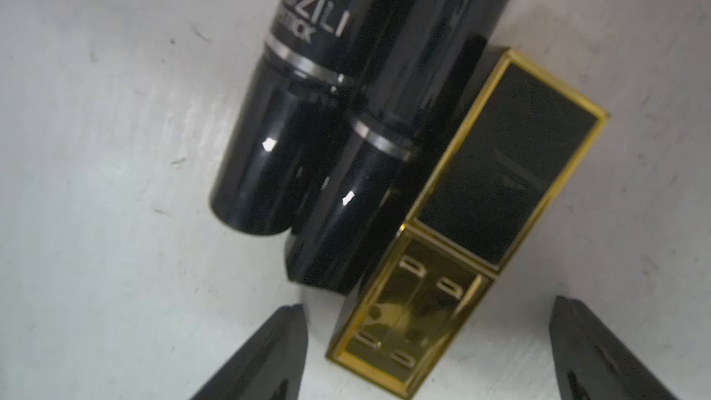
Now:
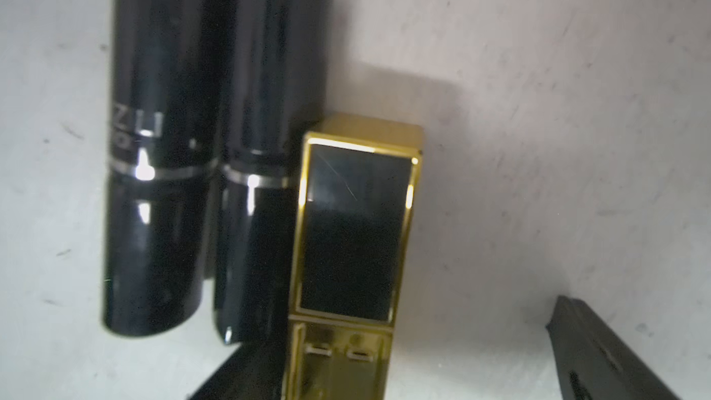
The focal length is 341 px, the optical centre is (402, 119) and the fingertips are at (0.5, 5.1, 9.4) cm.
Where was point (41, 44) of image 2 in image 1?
out of view
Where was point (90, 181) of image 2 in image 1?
[214, 88]
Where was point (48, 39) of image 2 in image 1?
out of view
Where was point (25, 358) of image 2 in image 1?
[130, 264]
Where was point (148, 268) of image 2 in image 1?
[268, 164]
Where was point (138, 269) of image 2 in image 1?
[259, 162]
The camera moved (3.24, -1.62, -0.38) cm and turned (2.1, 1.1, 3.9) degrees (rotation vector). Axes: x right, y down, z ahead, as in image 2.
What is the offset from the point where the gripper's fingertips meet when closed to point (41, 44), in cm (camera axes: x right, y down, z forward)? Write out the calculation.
Same point in image 1: out of view, so can't triangulate
Depth by eye ≈ 8.3 cm
Right of the camera = (x − centre x) × depth / focal length = (41 − 402) × 8.3 / 341 = -8.8 cm
Down from the camera = (y − centre y) × depth / focal length = (44 − 119) × 8.3 / 341 = -1.8 cm
Offset = (right, down, depth) − fingertips = (-8.8, -1.8, 8.3) − (0.5, 5.1, 9.4) = (-9.3, -6.9, -1.1) cm
If I closed now, would that point be between the fingertips? no
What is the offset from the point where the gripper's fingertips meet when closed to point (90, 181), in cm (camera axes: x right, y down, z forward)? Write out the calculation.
Same point in image 1: (214, 88)
Lens distortion: small
Corrected for the turn = (214, 88) rotated by (-2.1, -1.1, -3.9) degrees = (204, 113)
Shift in x = 204 − 90 = 114 px
Pixels from centre = 204 − 402 = -198 px
Depth = (focal length × move right − pixels from centre × move ahead) / shift = (341 × 3.24 − (-198) × (-0.38)) / 114 = (1104.84 − 75.24) / 114 = 1029.6 / 114 = 9.0 cm
Right of the camera ≈ -8.3 cm
Down from the camera ≈ 1.5 cm
Offset = (right, down, depth) − fingertips = (-8.3, 1.5, 9.0) − (0.5, 5.1, 9.4) = (-8.8, -3.6, -0.4) cm
If I closed now, would that point be between the fingertips? no
